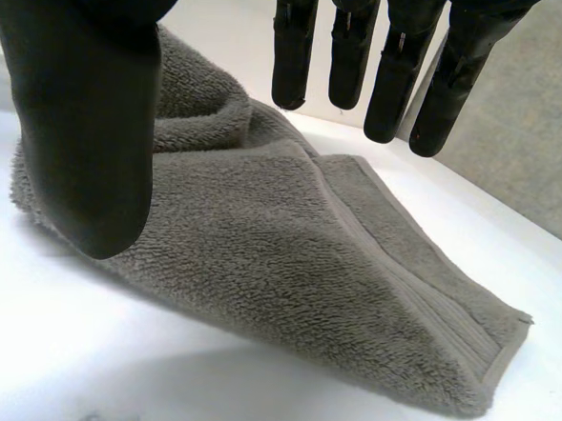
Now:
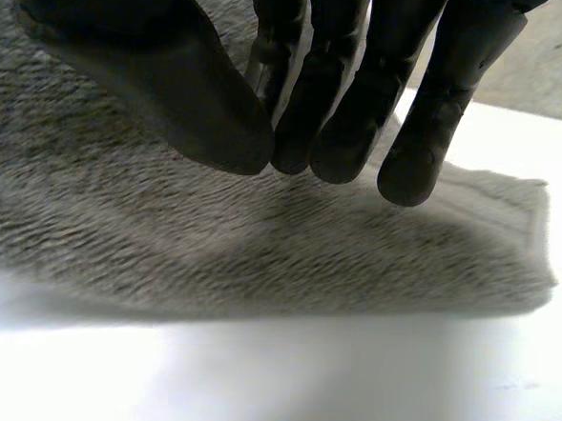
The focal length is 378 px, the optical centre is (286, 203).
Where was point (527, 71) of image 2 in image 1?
[539, 183]
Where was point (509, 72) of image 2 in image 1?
[524, 178]
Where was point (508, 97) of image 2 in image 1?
[516, 200]
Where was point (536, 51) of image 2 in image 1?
[552, 169]
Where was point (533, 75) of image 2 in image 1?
[544, 189]
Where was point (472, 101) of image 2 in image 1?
[484, 192]
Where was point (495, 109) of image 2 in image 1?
[501, 207]
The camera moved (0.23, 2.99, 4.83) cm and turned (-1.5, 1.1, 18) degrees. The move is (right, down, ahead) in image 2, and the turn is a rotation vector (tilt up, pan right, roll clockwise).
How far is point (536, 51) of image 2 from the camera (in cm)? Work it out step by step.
Match in image 1: (552, 169)
Lens distortion: small
With the camera's turn undone = (552, 169) rotated by (1.5, -1.1, -18) degrees = (518, 81)
Parallax in y = 81 - 51 = 30 px
Pixels from centre = 81 - 203 = -122 px
Depth = (focal length × move down - pixels from centre × move ahead) / parallax = (378 × 2.99 - (-122) × 4.83) / 30 = (1130.22 - (-589.26)) / 30 = 1719.48 / 30 = 57.3 cm
